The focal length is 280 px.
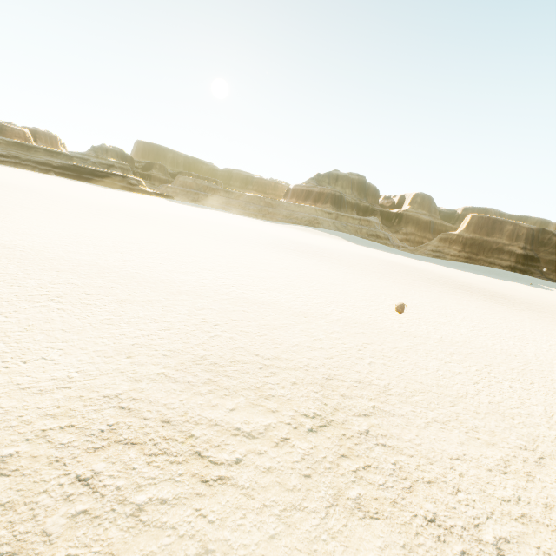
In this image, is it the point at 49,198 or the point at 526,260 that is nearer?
the point at 49,198

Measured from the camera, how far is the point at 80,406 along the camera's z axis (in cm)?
359

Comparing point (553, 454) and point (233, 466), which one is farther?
point (553, 454)

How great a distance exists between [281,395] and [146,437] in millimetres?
2106

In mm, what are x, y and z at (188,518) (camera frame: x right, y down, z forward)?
(-833, 2248, 2602)

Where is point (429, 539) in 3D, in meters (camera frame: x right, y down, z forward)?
(1.57, 2.71, 2.89)

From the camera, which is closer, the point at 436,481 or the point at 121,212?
the point at 436,481

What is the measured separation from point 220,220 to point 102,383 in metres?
47.3

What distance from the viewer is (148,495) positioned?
8.91 ft

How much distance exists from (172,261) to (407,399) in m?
10.2

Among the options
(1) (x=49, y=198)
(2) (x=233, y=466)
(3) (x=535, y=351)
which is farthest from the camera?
(1) (x=49, y=198)

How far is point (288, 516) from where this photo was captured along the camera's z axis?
2809 millimetres

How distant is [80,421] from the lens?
336 cm

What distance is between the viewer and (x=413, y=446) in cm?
418

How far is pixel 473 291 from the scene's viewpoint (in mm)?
25500

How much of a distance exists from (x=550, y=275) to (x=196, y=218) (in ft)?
295

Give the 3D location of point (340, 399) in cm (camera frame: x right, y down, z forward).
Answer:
(110, 215, 493)

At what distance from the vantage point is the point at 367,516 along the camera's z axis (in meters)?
2.98

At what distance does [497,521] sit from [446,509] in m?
0.61

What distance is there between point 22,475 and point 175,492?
1.44 meters

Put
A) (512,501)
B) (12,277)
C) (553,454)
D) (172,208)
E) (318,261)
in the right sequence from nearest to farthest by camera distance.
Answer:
(512,501)
(553,454)
(12,277)
(318,261)
(172,208)

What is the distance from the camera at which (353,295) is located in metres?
13.2

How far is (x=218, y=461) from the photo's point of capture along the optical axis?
10.6ft
